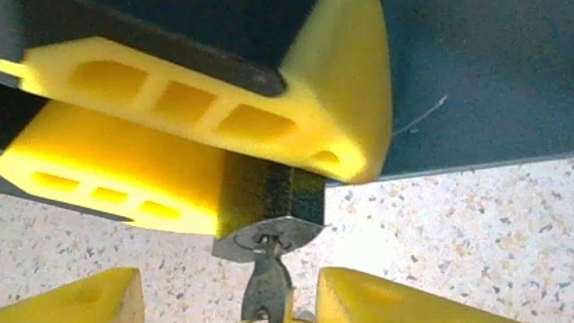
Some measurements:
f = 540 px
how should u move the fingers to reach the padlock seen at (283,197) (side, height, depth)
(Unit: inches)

0.4 in to the right, 0.6 in up and 0.4 in forward to reach the padlock seen at (283,197).

